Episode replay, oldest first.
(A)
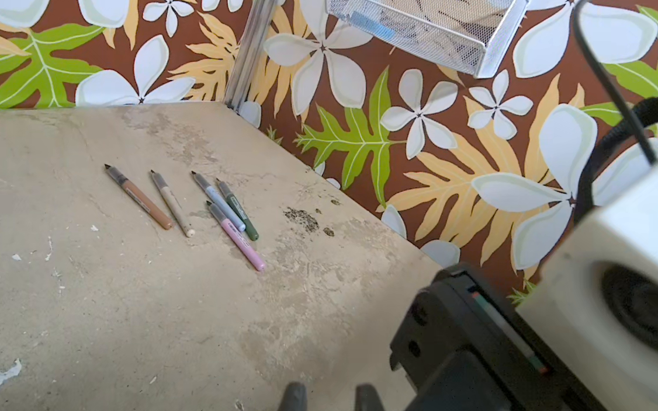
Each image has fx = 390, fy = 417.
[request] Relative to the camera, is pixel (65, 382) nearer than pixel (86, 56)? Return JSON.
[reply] {"answer": true}
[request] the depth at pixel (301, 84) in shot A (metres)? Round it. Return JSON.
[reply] {"answer_m": 0.80}
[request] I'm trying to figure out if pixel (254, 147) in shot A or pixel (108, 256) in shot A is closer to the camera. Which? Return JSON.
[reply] {"answer": "pixel (108, 256) in shot A"}
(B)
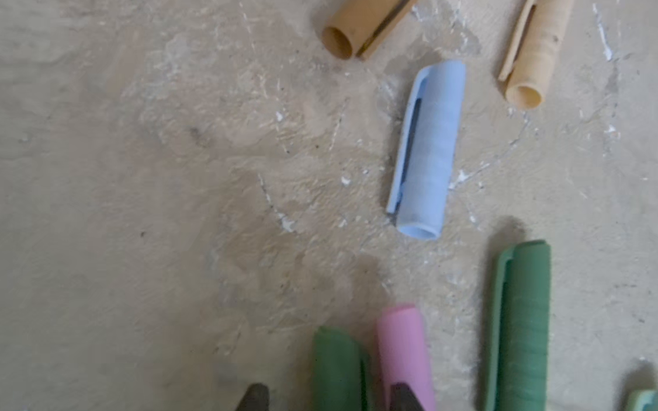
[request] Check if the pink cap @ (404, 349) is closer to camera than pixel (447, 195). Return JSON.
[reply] {"answer": true}
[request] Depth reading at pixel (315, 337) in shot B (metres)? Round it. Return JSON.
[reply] {"answer_m": 0.11}
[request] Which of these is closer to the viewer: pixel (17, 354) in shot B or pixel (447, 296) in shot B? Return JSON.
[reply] {"answer": "pixel (17, 354) in shot B"}
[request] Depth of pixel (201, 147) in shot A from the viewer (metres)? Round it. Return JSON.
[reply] {"answer_m": 0.62}
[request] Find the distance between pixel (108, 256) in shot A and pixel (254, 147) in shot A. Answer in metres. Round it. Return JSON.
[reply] {"answer_m": 0.36}
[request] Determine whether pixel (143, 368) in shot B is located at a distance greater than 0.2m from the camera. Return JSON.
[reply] {"answer": false}
